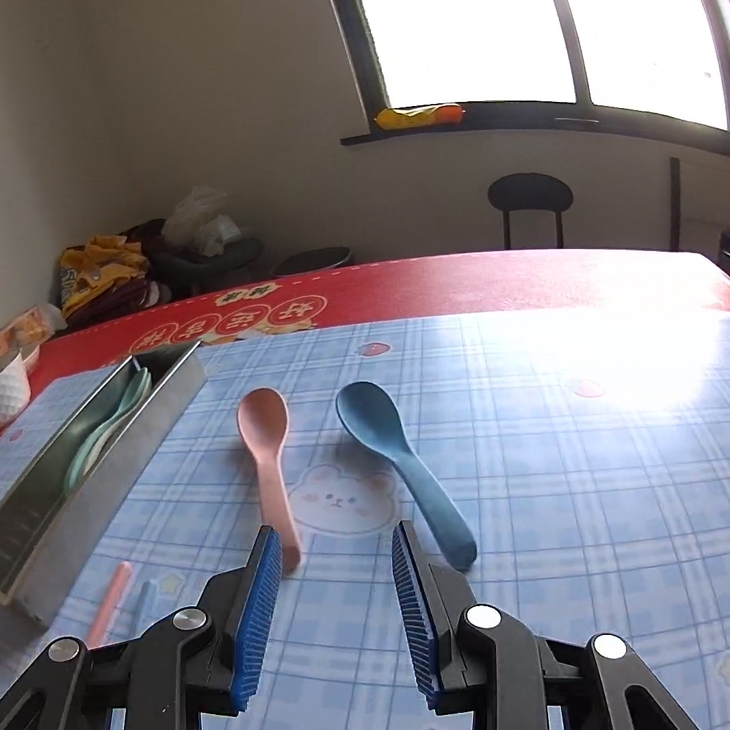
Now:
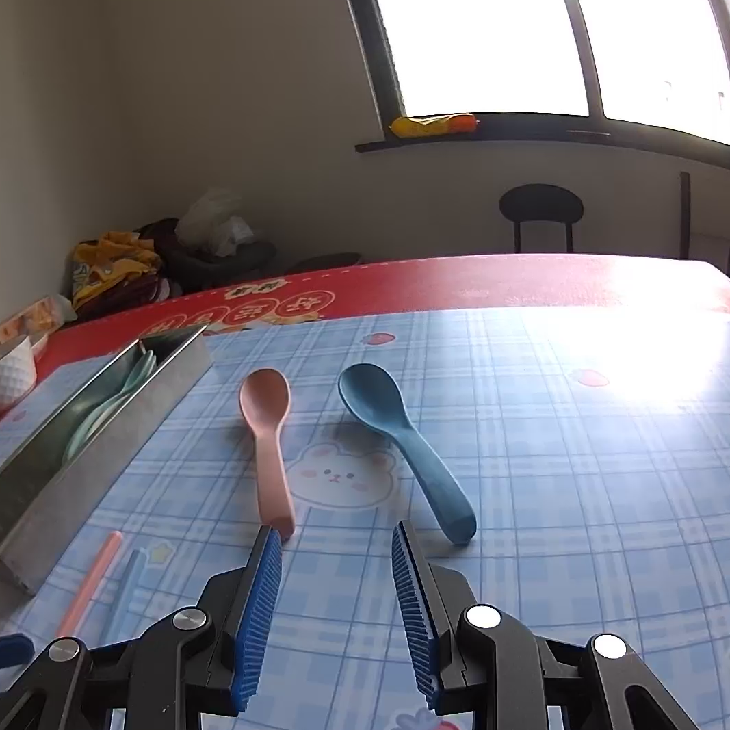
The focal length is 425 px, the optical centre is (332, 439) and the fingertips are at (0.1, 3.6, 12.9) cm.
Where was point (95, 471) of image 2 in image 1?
[98, 499]
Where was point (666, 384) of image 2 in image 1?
[660, 391]
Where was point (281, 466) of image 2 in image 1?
[283, 491]
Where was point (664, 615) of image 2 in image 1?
[657, 633]
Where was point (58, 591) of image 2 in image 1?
[72, 623]
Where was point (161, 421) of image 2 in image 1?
[160, 442]
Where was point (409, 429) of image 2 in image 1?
[408, 453]
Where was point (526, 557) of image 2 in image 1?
[525, 581]
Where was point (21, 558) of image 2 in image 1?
[33, 592]
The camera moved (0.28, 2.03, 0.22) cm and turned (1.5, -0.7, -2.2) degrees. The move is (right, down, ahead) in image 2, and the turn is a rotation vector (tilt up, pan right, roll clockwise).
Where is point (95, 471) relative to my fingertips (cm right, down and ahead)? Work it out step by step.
Match in image 1: (98, 499)
Lens distortion: too large to triangulate
Estimated depth ≈ 25.3 cm
Right of the camera ≈ -15.9 cm
Down from the camera ≈ 2.2 cm
Offset = (right, down, depth) − fingertips = (-15.9, 2.2, 25.3) − (0.1, 3.6, 12.9) = (-16.0, -1.4, 12.4) cm
If I closed now, would that point be between the fingertips? no
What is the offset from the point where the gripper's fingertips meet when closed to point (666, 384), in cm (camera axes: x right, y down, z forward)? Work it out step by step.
Match in image 1: (660, 391)
Lens distortion: too large to triangulate
Estimated depth ≈ 22.8 cm
Right of the camera ≈ 23.5 cm
Down from the camera ≈ -3.9 cm
Offset = (right, down, depth) − fingertips = (23.5, -3.9, 22.8) − (0.1, 3.6, 12.9) = (23.4, -7.5, 9.9) cm
If I closed now, would that point be between the fingertips? no
